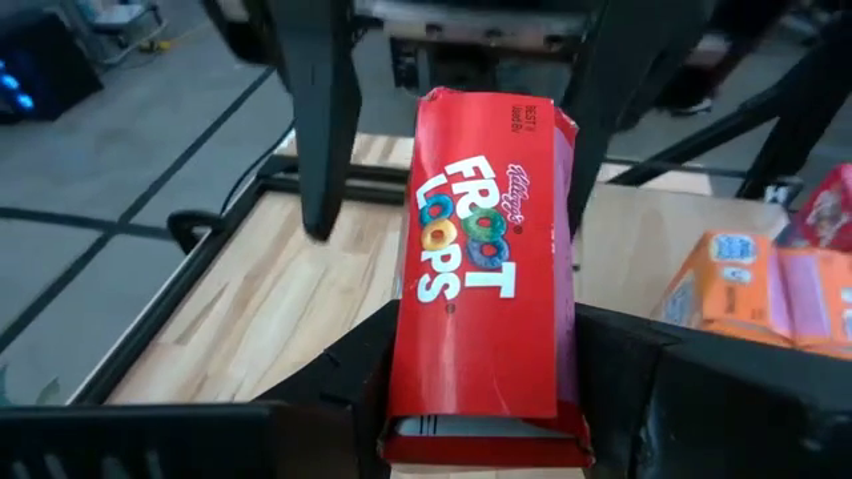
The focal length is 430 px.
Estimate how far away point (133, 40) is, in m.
3.319
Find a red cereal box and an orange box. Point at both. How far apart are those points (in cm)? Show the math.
Red cereal box: pixel (483, 410), depth: about 7.1 cm
Orange box: pixel (723, 298), depth: about 22.2 cm
Gap in the image plane: about 14.3 cm
Depth gap = 22.2 - 7.1 = 15.1 cm
Distance = sqrt(gap in the image plane^2 + depth gap^2) = sqrt(14.3^2 + 15.1^2) = 20.8 cm
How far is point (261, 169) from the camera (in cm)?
75.3
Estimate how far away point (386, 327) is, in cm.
8.5
